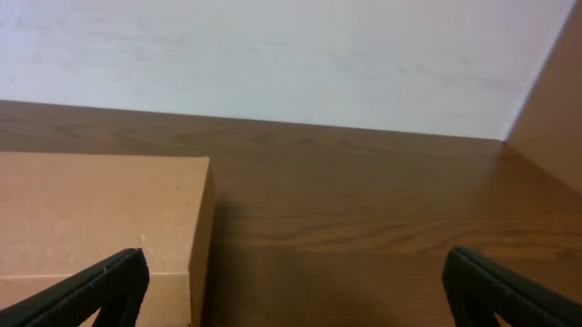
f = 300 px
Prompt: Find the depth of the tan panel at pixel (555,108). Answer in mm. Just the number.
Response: 563

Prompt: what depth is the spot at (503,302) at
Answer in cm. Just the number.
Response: 7.0

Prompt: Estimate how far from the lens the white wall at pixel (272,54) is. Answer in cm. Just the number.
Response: 54.9

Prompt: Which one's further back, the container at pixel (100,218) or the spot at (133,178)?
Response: spot at (133,178)

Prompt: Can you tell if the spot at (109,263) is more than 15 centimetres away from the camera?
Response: No

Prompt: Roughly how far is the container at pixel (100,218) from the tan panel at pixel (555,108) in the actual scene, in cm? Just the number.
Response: 75.1

